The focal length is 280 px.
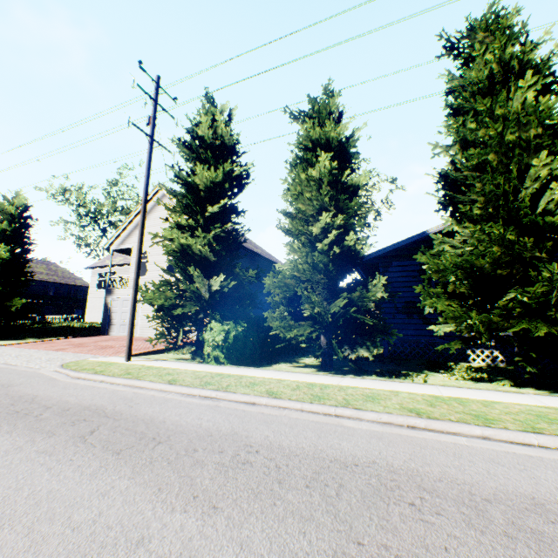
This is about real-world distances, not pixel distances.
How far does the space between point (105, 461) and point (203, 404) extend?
2.33 meters

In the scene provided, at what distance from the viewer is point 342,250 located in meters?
9.03

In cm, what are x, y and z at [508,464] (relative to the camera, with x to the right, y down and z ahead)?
(260, 210, 316)

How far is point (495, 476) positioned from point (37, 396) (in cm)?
755

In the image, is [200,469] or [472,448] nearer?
[200,469]

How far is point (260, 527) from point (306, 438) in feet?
5.92

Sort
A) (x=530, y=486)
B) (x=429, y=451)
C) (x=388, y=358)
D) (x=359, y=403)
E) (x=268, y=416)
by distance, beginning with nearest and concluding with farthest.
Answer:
(x=530, y=486) < (x=429, y=451) < (x=268, y=416) < (x=359, y=403) < (x=388, y=358)

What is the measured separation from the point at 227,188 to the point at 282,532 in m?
12.9

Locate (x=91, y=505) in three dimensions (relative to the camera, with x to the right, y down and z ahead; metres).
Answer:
(-1.53, 1.85, 2.28)

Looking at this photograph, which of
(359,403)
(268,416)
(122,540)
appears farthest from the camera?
(359,403)

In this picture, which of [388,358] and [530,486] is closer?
[530,486]

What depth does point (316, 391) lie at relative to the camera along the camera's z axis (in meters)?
6.06

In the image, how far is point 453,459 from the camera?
3234 mm

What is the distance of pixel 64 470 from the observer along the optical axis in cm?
280

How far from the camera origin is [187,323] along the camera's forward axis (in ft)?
42.4

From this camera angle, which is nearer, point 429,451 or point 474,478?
point 474,478

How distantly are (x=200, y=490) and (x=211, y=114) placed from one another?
14238 mm

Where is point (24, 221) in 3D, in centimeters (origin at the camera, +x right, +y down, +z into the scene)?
(-1914, -437, 2102)

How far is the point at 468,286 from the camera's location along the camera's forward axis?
7.46m

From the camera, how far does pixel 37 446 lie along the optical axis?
3.31 m

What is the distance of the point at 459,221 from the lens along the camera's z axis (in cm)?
877

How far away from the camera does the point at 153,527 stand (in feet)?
6.72

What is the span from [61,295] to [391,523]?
63872 mm
